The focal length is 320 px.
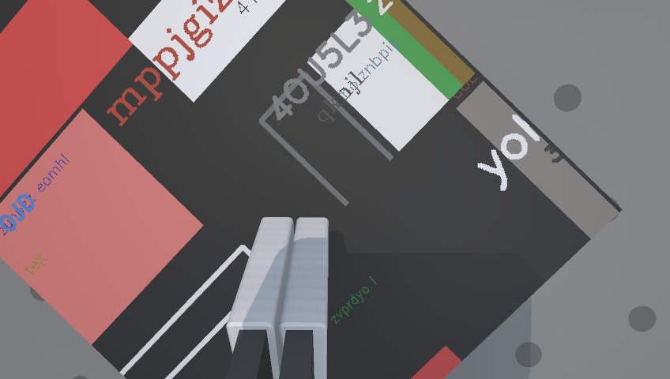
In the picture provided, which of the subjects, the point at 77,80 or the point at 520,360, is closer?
the point at 77,80

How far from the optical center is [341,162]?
0.362 ft

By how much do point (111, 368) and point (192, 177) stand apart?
102mm

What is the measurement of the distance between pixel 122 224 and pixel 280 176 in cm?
6.0

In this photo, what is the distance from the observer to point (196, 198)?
0.372ft

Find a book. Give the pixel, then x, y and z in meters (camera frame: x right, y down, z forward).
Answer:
(252, 133), at (-0.029, -0.019, 0.111)

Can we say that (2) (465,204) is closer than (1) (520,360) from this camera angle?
Yes

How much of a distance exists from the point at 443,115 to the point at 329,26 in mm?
49

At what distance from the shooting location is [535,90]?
0.129 m

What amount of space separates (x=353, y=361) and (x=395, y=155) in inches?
2.89

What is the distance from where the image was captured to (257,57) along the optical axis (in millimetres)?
110

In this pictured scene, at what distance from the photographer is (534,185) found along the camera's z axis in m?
0.108

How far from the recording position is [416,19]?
0.351 ft

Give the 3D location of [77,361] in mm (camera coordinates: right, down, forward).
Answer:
(-115, 77, 144)

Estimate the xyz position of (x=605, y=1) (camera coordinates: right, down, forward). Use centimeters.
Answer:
(10.6, -7.4, 12.6)

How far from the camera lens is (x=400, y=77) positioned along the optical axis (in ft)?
0.355

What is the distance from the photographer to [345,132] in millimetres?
110
